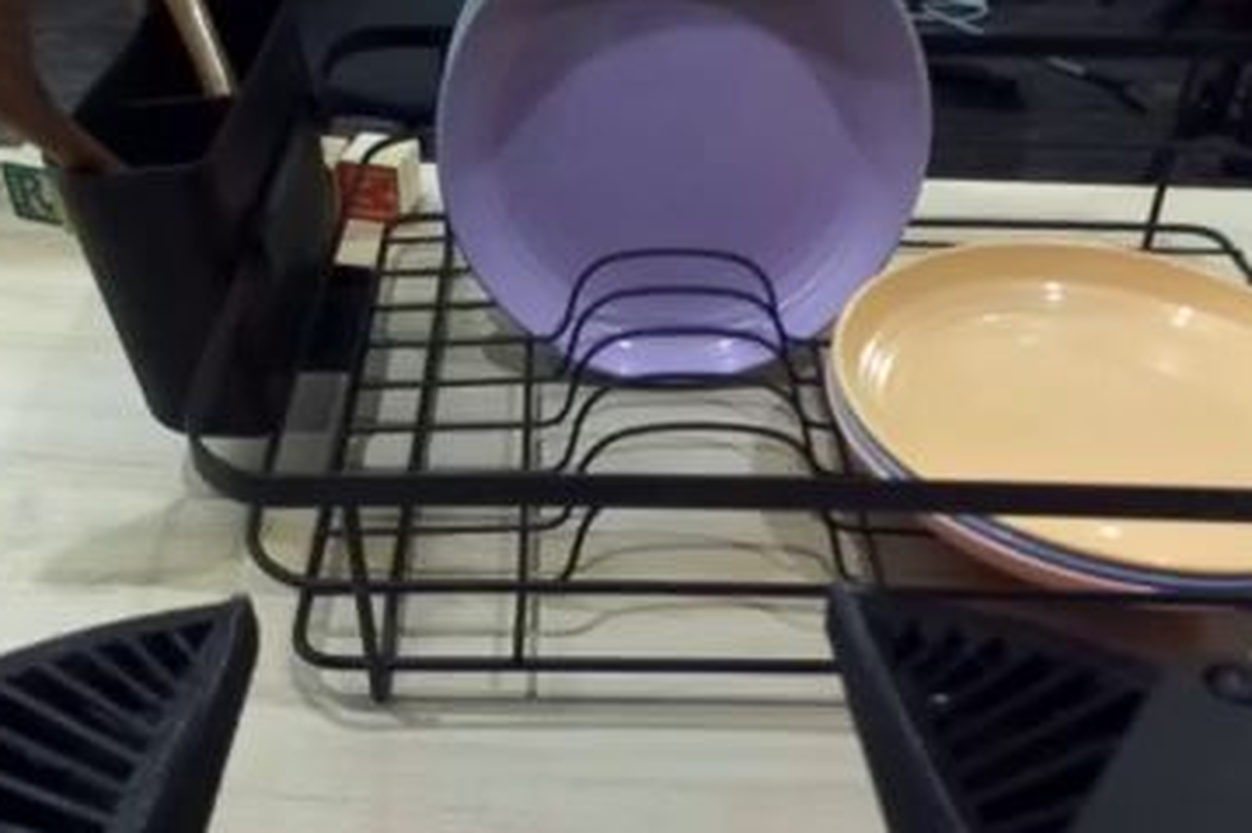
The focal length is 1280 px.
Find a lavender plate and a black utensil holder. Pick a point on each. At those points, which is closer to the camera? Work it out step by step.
Lavender plate: at (685, 99), depth ≈ 46.7 cm
Black utensil holder: at (204, 228), depth ≈ 36.6 cm
Compare the depths: 36.6 < 46.7
Closer to the camera: black utensil holder
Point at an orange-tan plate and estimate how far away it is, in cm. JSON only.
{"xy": [1086, 367], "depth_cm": 44.7}
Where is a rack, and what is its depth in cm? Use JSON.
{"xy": [476, 489], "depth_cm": 30.4}
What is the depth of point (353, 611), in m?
0.403
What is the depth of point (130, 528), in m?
0.433
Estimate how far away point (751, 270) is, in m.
0.487
